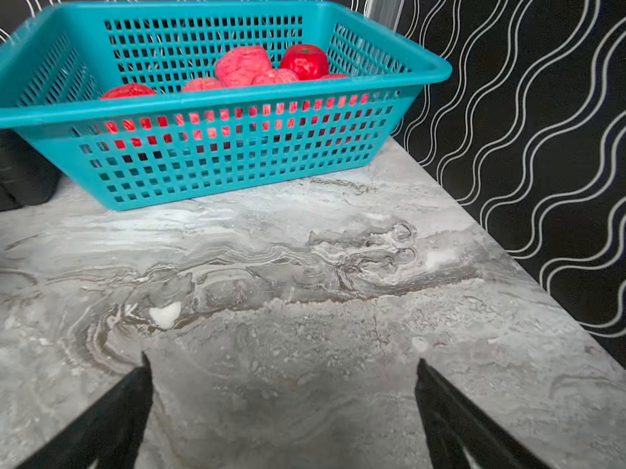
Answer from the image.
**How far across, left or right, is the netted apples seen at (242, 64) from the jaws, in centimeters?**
5.6 to the left

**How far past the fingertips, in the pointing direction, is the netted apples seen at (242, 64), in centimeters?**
30.8

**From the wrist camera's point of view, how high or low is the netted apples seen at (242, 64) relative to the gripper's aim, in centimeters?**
11.2 up

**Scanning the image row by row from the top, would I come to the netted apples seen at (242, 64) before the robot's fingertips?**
yes

